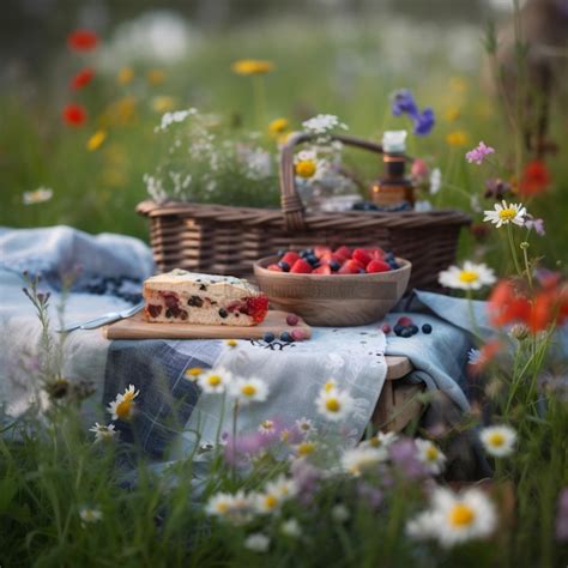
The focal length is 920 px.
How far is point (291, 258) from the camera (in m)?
2.893
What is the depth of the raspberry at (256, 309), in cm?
270.3
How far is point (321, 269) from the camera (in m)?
2.820
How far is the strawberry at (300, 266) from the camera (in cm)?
281.1
